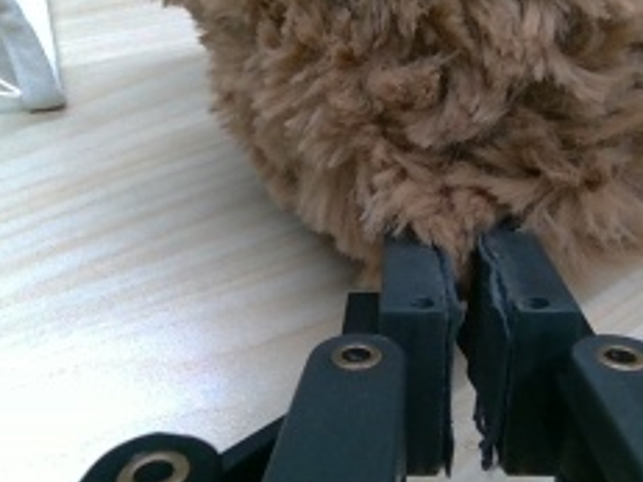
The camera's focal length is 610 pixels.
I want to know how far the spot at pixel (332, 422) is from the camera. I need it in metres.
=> 0.061
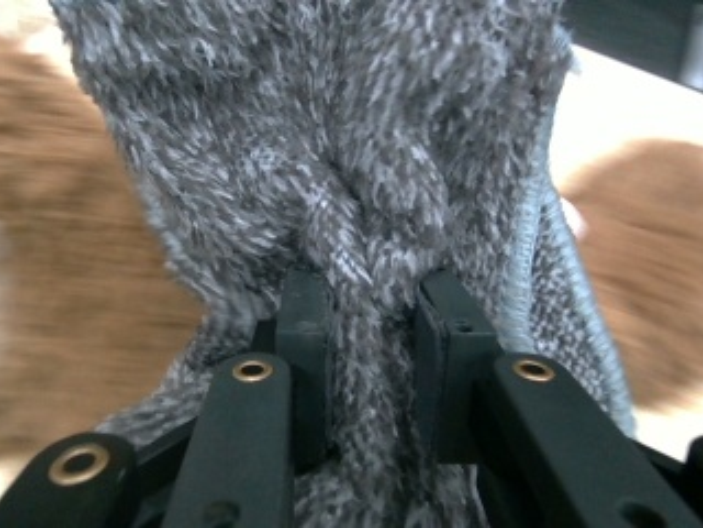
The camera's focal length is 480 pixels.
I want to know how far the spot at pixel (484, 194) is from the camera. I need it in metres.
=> 0.107
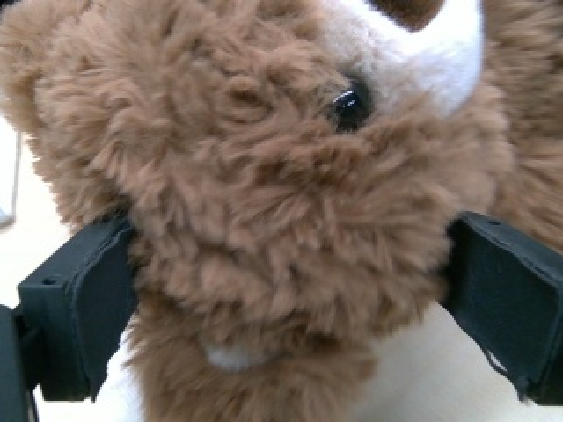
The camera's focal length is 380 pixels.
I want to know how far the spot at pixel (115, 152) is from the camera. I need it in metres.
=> 0.085
